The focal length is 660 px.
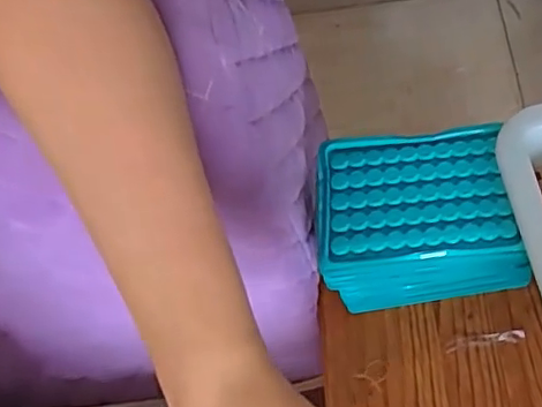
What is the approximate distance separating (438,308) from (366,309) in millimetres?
53

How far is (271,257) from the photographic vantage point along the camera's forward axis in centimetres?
40.5

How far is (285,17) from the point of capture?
473 millimetres

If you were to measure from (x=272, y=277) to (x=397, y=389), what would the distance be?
11.9 cm

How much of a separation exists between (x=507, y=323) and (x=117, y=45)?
0.999ft

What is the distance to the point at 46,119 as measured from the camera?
0.291 meters

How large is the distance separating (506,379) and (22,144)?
319mm

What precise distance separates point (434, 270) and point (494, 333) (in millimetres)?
81

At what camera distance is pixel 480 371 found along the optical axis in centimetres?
43.1

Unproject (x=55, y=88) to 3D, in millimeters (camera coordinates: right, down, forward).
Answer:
(-82, -46, 293)

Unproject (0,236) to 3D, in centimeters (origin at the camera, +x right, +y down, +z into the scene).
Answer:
(-13.9, 1.8, 39.8)

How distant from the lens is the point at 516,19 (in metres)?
1.184

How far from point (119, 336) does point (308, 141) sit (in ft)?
0.607

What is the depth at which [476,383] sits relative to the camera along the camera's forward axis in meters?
0.429

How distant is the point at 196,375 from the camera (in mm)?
237

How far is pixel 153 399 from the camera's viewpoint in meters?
0.587

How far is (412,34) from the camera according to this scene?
1.246 m

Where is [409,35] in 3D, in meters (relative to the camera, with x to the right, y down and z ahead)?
(0.271, -0.325, 1.246)
